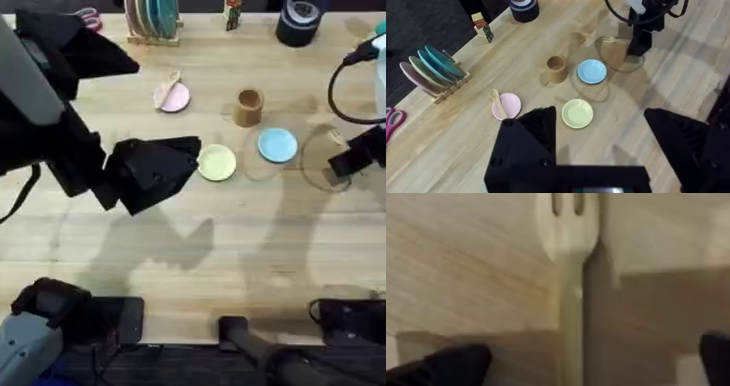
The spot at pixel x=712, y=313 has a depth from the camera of 20.7cm.
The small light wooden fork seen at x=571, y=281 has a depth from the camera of 19.8cm.
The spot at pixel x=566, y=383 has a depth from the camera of 20.8cm.
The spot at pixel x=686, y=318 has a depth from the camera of 20.7cm.
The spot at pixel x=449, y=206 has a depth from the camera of 19.2cm.
